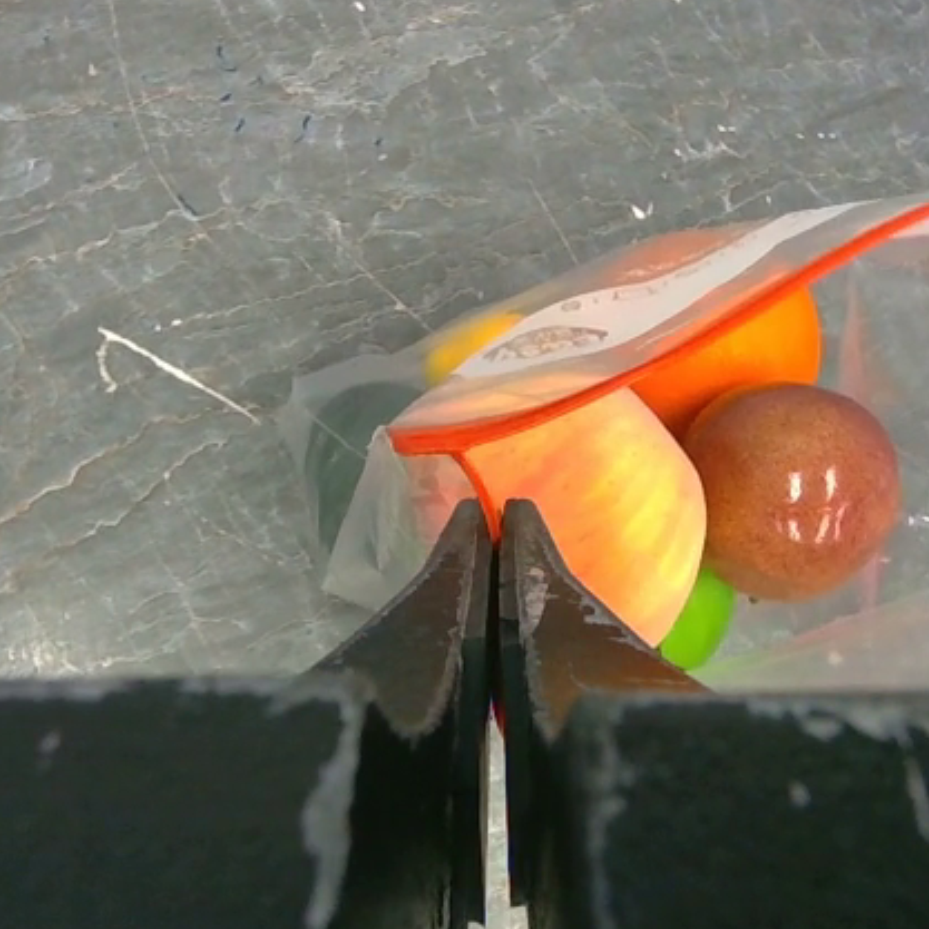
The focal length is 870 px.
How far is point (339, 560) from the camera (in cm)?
33.2
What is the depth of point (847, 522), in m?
0.225
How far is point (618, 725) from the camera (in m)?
0.033
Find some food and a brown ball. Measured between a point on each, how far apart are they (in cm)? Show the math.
Food: pixel (776, 346), depth ≈ 26.5 cm
Brown ball: pixel (796, 462), depth ≈ 22.2 cm
Gap across the image ≈ 3.4 cm
Depth gap = 26.5 - 22.2 = 4.3 cm
Total distance = √(gap across the image² + depth gap²) = √(3.4² + 4.3²) = 5.5 cm
